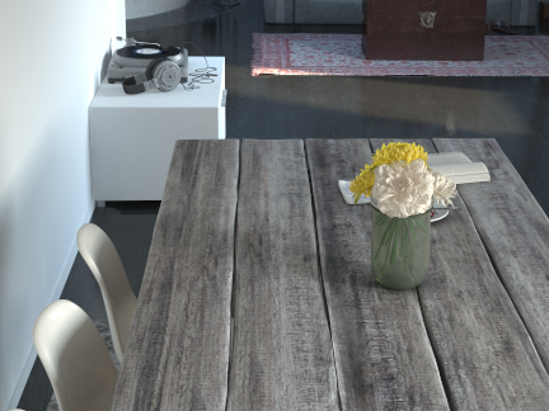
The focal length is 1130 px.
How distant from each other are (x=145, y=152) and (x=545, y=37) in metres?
5.01

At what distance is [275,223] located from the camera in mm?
3205

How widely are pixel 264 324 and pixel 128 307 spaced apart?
845 mm

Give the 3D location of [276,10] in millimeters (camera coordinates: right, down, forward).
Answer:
(15, -1702, 9791)

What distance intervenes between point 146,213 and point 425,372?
3243 mm

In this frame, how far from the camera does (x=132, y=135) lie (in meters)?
5.43

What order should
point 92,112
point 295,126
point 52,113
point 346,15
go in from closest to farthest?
point 52,113
point 92,112
point 295,126
point 346,15

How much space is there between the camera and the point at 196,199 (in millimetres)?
3394

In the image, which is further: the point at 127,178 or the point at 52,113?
the point at 127,178

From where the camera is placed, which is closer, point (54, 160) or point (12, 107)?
point (12, 107)

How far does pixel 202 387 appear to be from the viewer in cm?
236

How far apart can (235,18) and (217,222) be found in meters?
7.06

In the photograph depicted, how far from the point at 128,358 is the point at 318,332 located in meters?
0.42

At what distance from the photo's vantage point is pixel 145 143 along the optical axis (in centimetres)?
545

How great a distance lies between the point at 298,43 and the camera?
9084mm

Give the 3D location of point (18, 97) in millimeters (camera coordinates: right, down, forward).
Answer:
(-848, -365, 3833)

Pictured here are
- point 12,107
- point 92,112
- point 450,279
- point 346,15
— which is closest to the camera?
point 450,279

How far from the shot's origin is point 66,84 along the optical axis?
478cm

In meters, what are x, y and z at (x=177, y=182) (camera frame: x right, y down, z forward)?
(-0.30, -0.07, 3.54)

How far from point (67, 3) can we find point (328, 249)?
224 cm

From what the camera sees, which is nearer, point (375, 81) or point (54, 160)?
point (54, 160)

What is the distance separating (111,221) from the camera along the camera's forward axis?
539 cm

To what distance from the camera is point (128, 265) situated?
4904 millimetres
